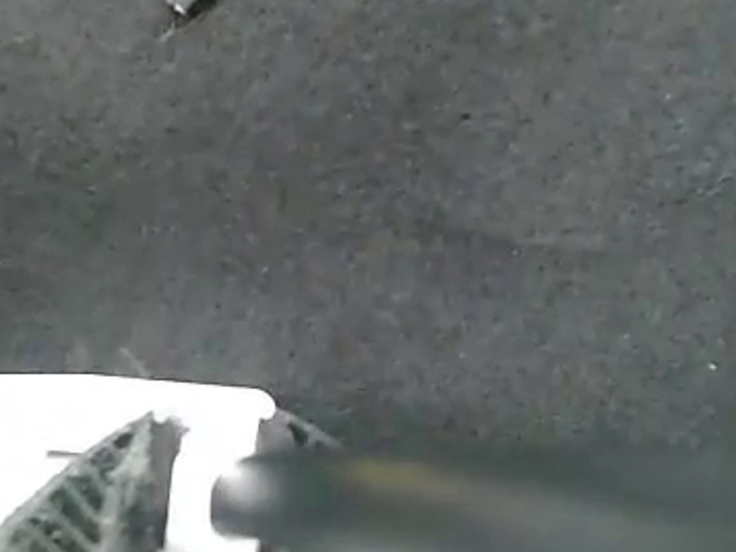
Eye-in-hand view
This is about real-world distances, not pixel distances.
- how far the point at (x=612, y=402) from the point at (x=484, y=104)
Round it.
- The distance is about 5 cm.
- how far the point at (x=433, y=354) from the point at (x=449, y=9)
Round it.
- The distance is about 5 cm.
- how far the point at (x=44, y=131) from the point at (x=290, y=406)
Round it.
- The distance is about 6 cm.
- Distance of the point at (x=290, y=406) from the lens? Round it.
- I'd say 15 cm.
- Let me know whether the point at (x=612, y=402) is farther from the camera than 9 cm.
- Yes.
